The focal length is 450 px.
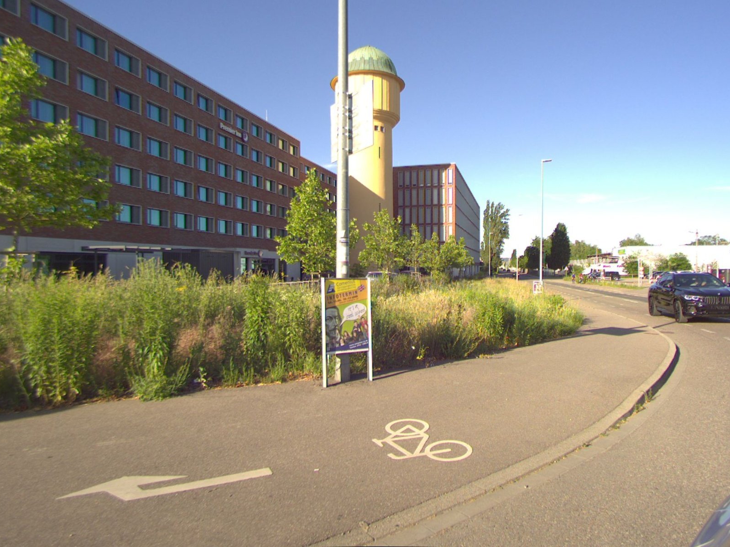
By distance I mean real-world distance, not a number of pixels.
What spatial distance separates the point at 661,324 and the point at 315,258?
1204 cm

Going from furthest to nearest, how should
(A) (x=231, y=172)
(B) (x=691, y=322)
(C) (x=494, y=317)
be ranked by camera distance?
1. (A) (x=231, y=172)
2. (B) (x=691, y=322)
3. (C) (x=494, y=317)

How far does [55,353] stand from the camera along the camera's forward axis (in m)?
4.58

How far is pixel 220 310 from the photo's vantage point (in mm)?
7100

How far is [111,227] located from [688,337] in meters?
38.3

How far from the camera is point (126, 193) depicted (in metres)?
37.8

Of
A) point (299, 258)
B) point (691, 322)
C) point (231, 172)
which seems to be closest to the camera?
point (691, 322)

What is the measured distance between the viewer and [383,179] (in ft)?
242

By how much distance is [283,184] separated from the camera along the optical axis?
2488 inches

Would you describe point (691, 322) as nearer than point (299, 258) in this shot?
Yes

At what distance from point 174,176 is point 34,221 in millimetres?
33273

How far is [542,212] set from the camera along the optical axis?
27893 millimetres

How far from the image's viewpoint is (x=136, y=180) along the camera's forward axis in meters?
38.9

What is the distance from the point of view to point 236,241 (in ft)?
172

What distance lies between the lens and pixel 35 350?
4.53 m

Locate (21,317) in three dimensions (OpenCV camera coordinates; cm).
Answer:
(-330, 41, 449)

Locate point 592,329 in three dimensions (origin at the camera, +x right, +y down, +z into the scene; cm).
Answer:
(585, 140, 1145)

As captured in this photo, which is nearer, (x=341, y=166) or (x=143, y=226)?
(x=341, y=166)

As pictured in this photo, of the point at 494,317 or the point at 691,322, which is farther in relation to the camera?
the point at 691,322

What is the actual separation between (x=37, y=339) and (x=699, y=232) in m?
93.2

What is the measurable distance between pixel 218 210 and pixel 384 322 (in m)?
45.1

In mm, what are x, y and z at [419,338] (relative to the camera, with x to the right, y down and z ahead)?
(879, 1010, 7313)

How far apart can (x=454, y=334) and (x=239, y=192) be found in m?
49.5
